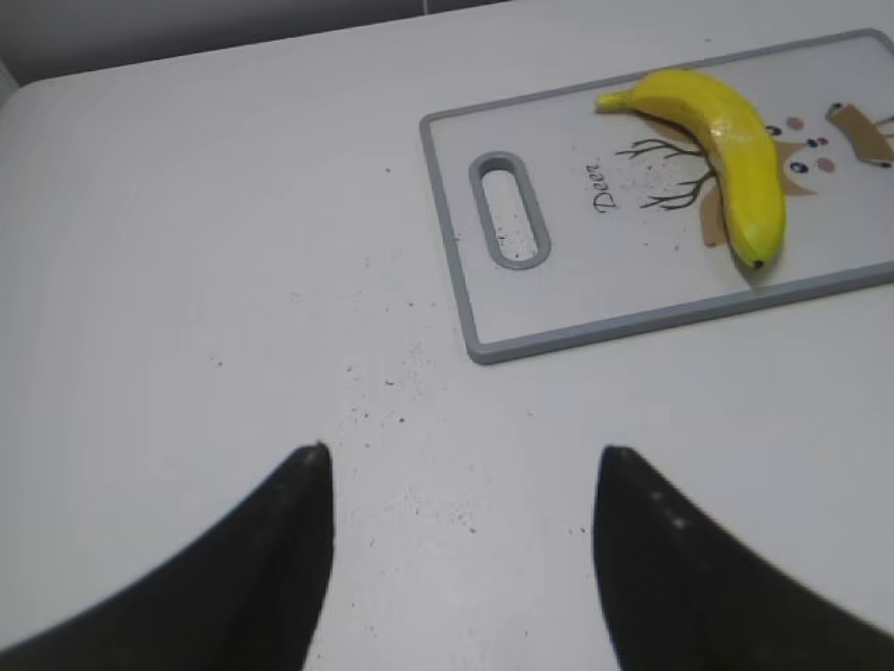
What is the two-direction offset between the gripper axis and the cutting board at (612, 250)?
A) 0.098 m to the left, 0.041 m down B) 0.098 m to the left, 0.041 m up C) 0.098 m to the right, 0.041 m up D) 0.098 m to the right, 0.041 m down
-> D
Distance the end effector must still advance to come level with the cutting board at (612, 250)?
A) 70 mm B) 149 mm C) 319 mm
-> C
